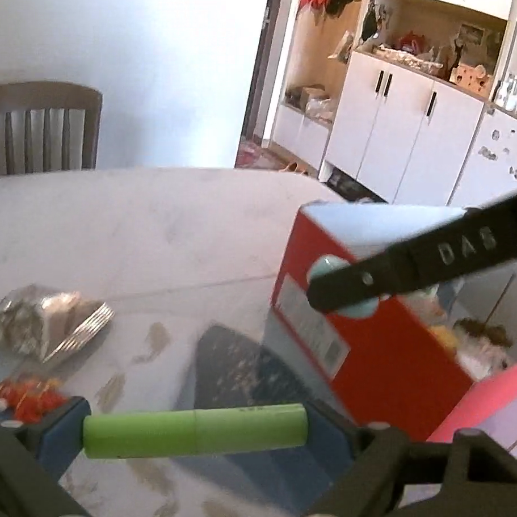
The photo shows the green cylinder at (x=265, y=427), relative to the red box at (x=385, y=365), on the left.
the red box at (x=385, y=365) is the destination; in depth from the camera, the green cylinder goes farther
